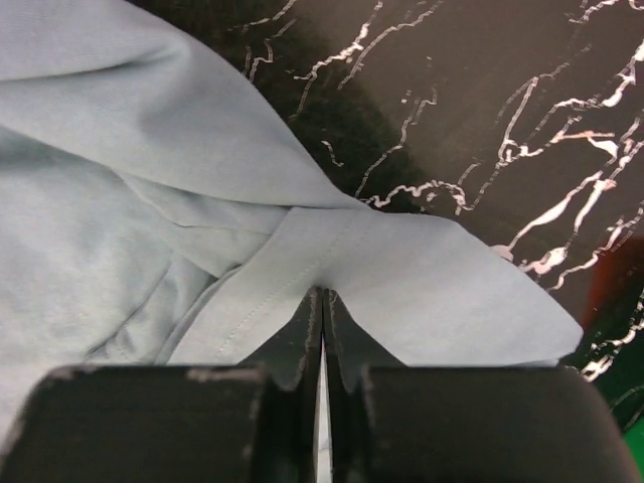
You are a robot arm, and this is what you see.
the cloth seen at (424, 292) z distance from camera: 0.165 metres
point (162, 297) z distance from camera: 0.160 metres
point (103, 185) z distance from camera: 0.136 metres
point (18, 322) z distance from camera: 0.156 metres
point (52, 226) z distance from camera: 0.139 metres
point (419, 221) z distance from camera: 0.150 metres
